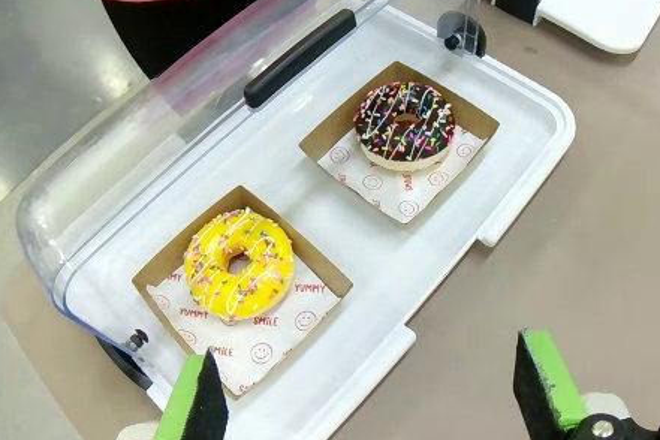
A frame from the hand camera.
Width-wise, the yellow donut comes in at 9 centimeters.
